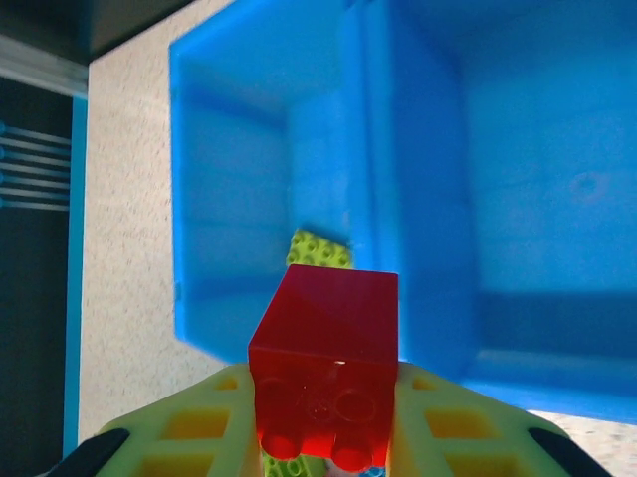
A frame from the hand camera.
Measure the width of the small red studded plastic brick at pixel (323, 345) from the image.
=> Best guess: 1.2 in.
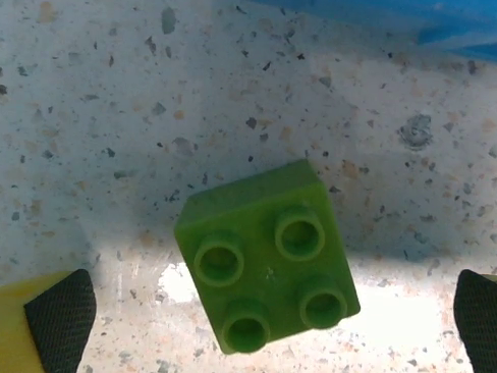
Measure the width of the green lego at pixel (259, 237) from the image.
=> Best guess: 1.2 in.
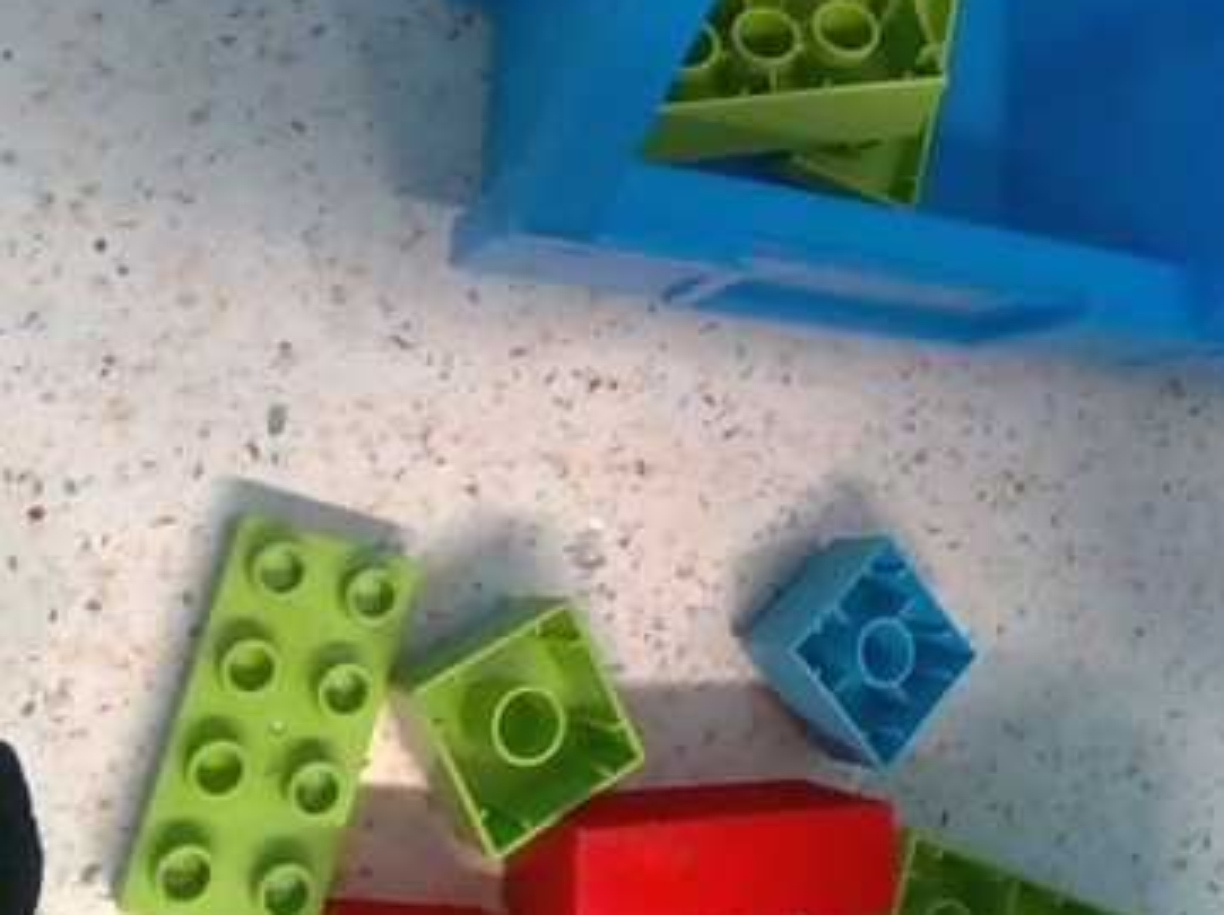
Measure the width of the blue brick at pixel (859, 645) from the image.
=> Best guess: 1.4 in.
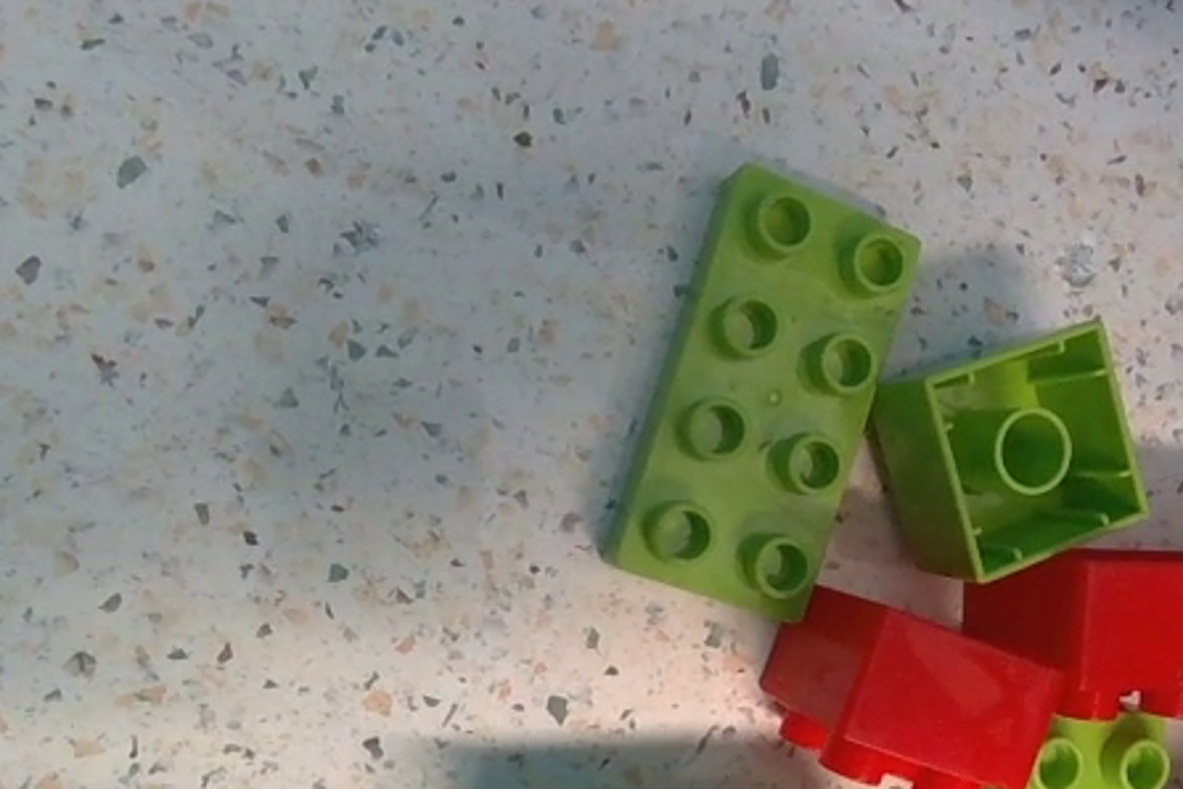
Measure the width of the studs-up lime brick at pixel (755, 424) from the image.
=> Best guess: 1.3 in.
